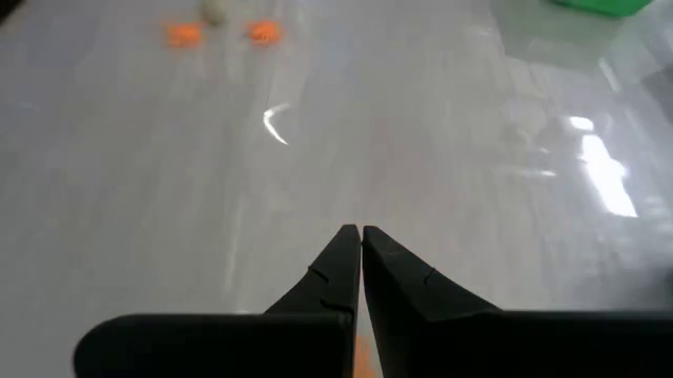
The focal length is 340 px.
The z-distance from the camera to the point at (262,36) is 24.4 cm.
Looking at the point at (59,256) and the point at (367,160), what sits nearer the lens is the point at (59,256).
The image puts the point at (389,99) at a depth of 23.6 cm.
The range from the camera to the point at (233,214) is 17.6 cm.
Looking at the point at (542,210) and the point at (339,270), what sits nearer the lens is the point at (339,270).
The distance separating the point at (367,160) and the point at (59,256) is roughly 16.1 cm.
